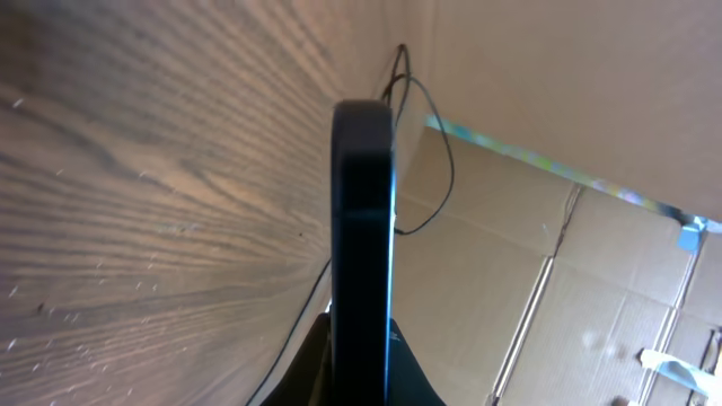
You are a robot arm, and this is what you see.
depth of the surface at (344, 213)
6.1 cm.
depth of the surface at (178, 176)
17.8 cm.
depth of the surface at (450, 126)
101.2 cm.
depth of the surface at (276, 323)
42.9 cm.
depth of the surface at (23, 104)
10.6 cm.
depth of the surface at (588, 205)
95.5 cm.
